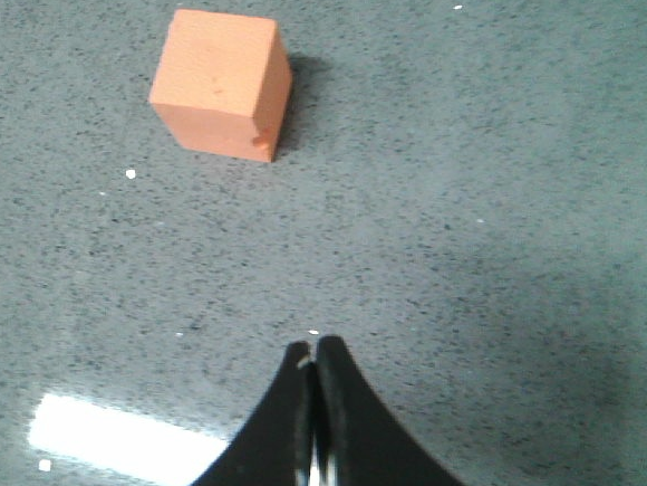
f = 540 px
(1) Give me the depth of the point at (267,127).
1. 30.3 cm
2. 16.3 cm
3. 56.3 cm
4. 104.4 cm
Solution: 1.
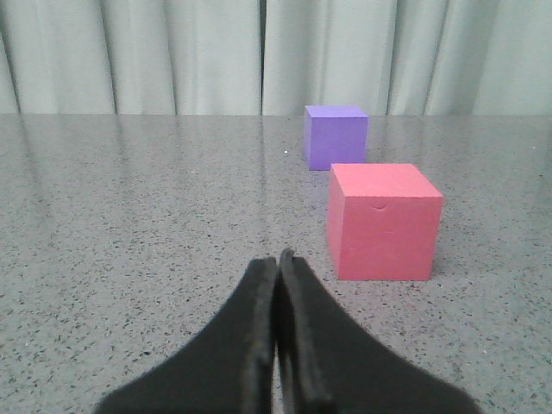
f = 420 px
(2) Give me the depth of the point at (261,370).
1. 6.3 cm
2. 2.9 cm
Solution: 1.
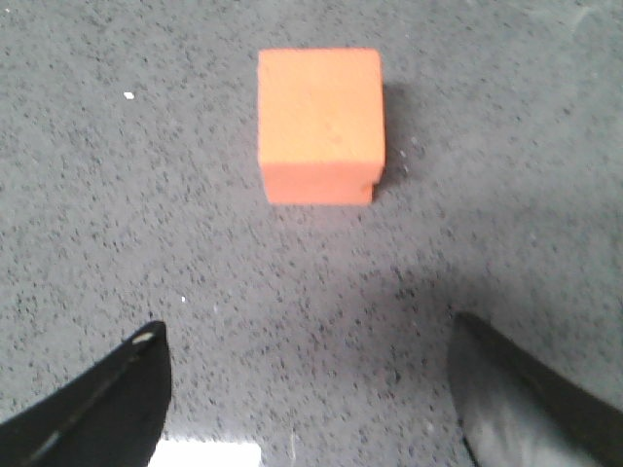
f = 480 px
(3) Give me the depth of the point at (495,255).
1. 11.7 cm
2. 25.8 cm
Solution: 2.
